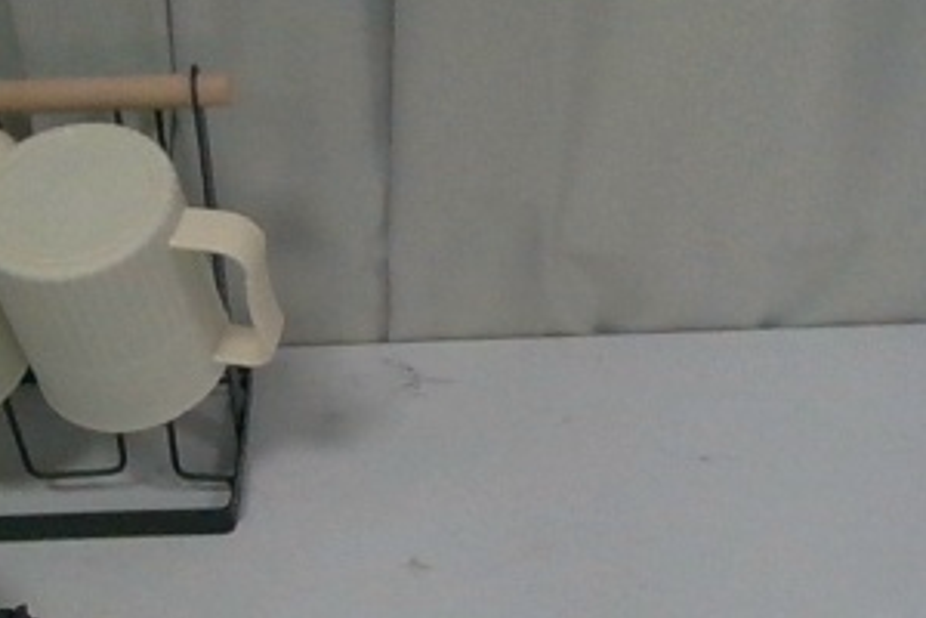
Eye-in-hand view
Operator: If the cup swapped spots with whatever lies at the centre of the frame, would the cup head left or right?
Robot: Right
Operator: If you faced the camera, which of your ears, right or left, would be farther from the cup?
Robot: Left
